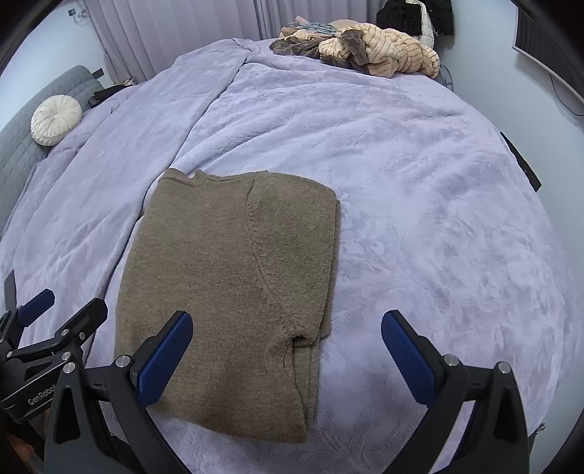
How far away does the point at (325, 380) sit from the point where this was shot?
Approximately 158 mm

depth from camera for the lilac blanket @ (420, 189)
Approximately 256 mm

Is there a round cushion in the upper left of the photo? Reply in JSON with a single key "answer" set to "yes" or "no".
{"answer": "yes"}

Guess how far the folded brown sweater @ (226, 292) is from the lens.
Approximately 183 mm

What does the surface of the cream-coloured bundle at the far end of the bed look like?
It has a chunky, bumpy texture.

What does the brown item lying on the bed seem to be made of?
Soft knitted fabric

